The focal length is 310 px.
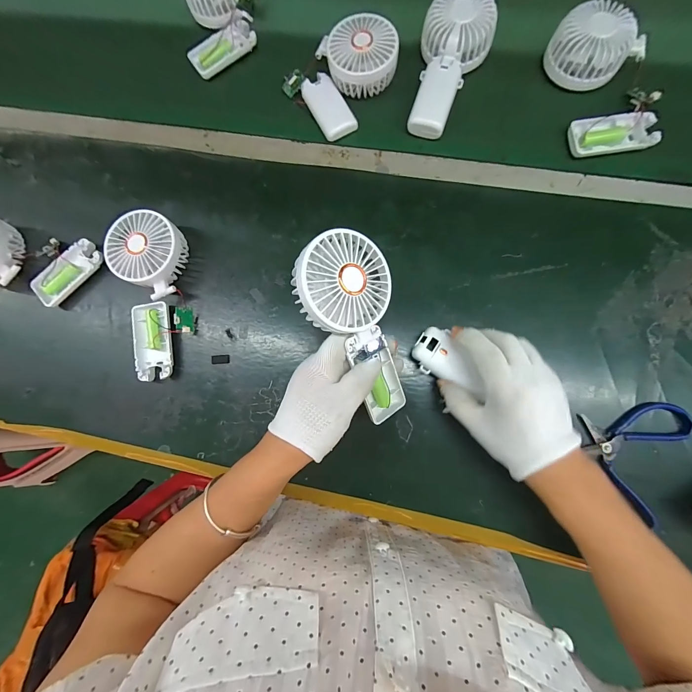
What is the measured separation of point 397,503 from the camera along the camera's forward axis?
13.64 inches

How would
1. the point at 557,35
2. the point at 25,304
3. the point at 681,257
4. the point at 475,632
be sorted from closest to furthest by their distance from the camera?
the point at 475,632, the point at 681,257, the point at 557,35, the point at 25,304

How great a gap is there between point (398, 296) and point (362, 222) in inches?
4.09

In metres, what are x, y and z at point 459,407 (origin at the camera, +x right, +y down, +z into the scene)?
(0.111, 0.060, 0.304)

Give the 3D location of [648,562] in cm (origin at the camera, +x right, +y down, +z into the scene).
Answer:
(24.7, 17.7, 25.3)

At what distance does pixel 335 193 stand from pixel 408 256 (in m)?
0.127

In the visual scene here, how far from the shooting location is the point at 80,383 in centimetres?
41.1

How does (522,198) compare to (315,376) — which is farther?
(522,198)

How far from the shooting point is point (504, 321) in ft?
1.158

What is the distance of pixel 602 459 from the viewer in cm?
32.6

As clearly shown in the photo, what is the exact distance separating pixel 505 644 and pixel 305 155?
0.507 meters

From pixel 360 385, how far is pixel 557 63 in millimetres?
461

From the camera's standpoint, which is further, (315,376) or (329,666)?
(315,376)

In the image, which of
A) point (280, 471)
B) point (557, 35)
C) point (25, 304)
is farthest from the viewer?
point (25, 304)

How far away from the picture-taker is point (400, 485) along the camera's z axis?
1.143ft

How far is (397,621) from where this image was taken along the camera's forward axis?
7.81 inches

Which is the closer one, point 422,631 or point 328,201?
point 422,631

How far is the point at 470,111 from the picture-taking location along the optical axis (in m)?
0.393

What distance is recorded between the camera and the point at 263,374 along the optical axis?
1.235ft

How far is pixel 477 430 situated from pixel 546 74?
1.508 ft

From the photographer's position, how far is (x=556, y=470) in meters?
0.250

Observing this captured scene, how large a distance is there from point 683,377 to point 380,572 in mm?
374

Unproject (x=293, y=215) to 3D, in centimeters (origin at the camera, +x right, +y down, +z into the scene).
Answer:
(-6.7, -16.6, 39.6)
